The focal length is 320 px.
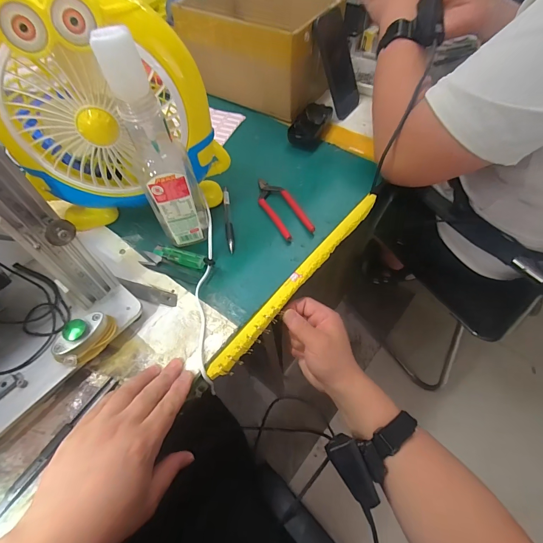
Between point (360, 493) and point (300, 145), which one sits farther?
point (300, 145)

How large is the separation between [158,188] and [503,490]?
1268 millimetres

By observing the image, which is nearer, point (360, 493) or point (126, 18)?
point (126, 18)

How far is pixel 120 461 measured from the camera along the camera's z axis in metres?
0.259

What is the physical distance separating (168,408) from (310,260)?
237 mm

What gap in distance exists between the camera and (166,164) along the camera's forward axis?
37.8 centimetres

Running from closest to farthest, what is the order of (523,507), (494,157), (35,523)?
(35,523) → (494,157) → (523,507)

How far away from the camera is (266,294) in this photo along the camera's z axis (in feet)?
1.295

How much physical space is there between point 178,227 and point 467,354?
110.3 centimetres

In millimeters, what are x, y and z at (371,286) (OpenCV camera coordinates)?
(376, 57, 1219)

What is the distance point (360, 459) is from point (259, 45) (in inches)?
24.75

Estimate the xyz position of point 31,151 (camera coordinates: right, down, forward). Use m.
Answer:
(-0.278, -0.139, 0.374)

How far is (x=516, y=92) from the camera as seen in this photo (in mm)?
380

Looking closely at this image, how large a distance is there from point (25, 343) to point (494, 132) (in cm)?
59.9

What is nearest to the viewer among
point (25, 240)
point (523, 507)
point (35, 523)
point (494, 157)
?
point (35, 523)

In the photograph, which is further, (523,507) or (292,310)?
(523,507)

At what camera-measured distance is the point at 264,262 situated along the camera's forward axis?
42.5 cm

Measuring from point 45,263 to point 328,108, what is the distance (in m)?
0.525

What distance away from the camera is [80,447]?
10.55 inches

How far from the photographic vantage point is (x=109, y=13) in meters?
0.301

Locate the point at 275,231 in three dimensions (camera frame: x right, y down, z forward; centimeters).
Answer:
(0.6, -5.6, 45.3)

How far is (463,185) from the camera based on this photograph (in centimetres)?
58.3

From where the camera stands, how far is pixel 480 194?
55.7cm
